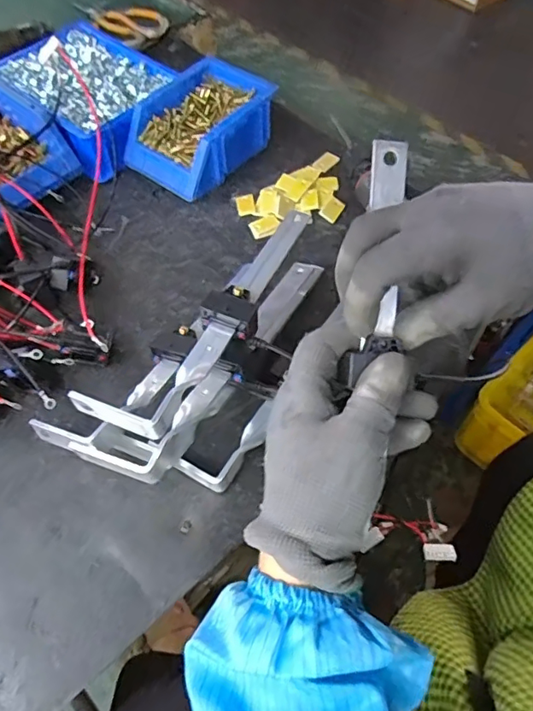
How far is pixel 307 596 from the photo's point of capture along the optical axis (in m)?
0.25

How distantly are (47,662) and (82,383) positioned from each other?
21.2cm

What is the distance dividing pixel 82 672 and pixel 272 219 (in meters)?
0.43

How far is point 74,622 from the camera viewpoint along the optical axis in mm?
365

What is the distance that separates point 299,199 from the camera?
57.9cm

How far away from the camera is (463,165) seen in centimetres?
184.2

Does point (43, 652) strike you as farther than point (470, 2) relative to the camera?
No

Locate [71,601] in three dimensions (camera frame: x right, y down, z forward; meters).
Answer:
(-0.137, 0.172, 0.370)

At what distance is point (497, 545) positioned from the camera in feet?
2.16

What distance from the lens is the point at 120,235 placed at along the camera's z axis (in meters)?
0.57

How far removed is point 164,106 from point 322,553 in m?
0.53

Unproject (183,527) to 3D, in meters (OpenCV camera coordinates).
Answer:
(-0.062, 0.128, 0.394)

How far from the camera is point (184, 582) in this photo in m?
0.38

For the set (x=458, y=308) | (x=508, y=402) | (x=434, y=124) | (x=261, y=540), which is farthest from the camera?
(x=434, y=124)

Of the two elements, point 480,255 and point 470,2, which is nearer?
point 480,255

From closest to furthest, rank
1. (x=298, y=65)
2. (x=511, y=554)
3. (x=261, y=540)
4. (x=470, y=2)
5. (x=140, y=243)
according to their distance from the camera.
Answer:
1. (x=261, y=540)
2. (x=140, y=243)
3. (x=511, y=554)
4. (x=298, y=65)
5. (x=470, y=2)

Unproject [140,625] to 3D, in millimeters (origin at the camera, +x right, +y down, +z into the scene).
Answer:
(-88, 189, 371)

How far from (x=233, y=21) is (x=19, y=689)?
2649 mm

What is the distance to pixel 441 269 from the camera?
0.912 feet

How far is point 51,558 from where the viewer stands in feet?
1.26

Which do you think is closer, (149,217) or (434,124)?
(149,217)

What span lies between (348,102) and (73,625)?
195.3 cm

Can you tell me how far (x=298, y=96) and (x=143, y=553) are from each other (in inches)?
73.37
